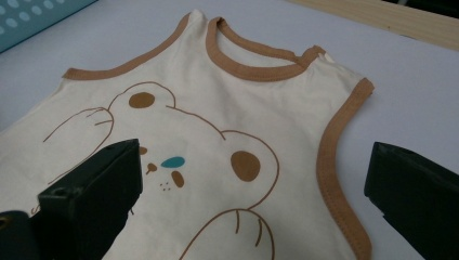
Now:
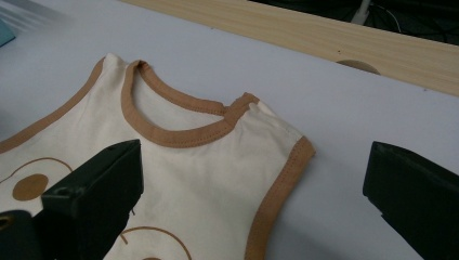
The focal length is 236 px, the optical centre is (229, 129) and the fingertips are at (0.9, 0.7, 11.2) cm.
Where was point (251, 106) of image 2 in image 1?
[320, 55]
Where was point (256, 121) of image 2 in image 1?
[325, 65]
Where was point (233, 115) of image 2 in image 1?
[306, 59]
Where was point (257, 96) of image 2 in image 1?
[323, 49]
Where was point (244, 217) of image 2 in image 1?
[315, 131]
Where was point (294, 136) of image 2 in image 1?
[357, 77]
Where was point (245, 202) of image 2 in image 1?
[315, 122]
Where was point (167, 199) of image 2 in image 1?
[252, 115]
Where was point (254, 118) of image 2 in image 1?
[324, 62]
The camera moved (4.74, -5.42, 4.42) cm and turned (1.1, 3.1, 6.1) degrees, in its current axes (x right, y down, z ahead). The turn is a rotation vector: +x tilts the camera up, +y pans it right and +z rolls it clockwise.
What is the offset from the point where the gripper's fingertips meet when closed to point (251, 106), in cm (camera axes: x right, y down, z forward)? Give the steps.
Match in image 1: (320, 55)
Lens distortion: small
Corrected for the turn = (320, 55) rotated by (-1.1, -3.1, -6.1) degrees = (297, 53)
Disparity in y = 53 - 106 = -53 px
Pixels from centre = 53 - 129 = -76 px
Depth = (focal length * move down - pixels from centre * move ahead) / disparity = (236 * (-5.42) - (-76) * 4.42) / (-53) = (-1279.12 - (-335.92)) / (-53) = -943.2 / (-53) = 17.8 cm
Right of the camera = (x - centre x) * depth / focal length = (251 - 229) * 17.8 / 236 = 1.7 cm
Down from the camera = (y - centre y) * depth / focal length = (106 - 129) * 17.8 / 236 = -1.7 cm
From the fingertips = (right, down, depth) - fingertips = (1.7, -1.7, 17.8) - (0.9, 0.7, 11.2) = (0.8, -2.4, 6.6) cm
Is that point where the fingertips would close? no
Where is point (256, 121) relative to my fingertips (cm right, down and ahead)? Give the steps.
Match in image 1: (325, 65)
Lens distortion: small
Corrected for the turn = (325, 65) rotated by (-1.1, -3.1, -6.1) degrees = (303, 62)
Disparity in y = 62 - 121 = -59 px
Pixels from centre = 62 - 129 = -67 px
Depth = (focal length * move down - pixels from centre * move ahead) / disparity = (236 * (-5.42) - (-67) * 4.42) / (-59) = (-1279.12 - (-296.14)) / (-59) = -982.98 / (-59) = 16.7 cm
Right of the camera = (x - centre x) * depth / focal length = (256 - 229) * 16.7 / 236 = 1.9 cm
Down from the camera = (y - centre y) * depth / focal length = (121 - 129) * 16.7 / 236 = -0.6 cm
From the fingertips = (right, down, depth) - fingertips = (1.9, -0.6, 16.7) - (0.9, 0.7, 11.2) = (1.0, -1.3, 5.5) cm
Is that point where the fingertips would close? no
